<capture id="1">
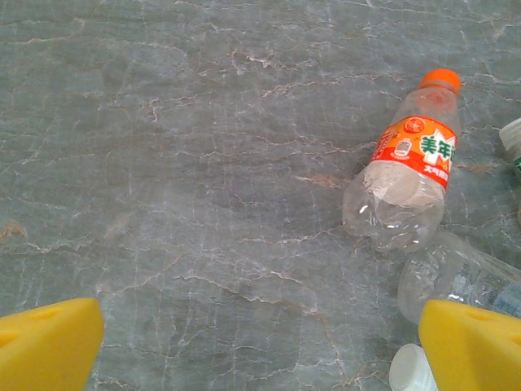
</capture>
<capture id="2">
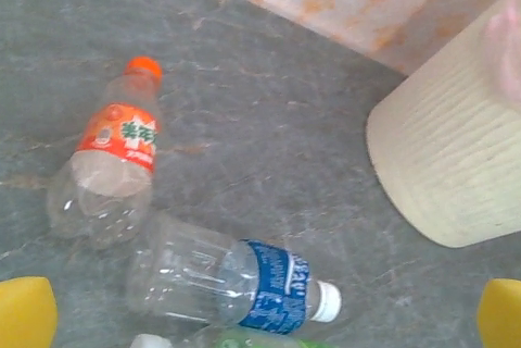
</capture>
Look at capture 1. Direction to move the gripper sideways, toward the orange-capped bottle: right.
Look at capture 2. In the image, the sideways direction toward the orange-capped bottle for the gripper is left.
